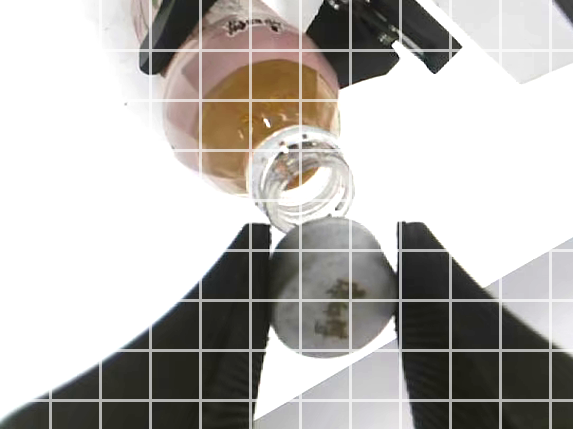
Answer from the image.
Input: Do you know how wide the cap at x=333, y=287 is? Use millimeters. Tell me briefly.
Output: The real width of the cap at x=333, y=287 is roughly 27 mm.
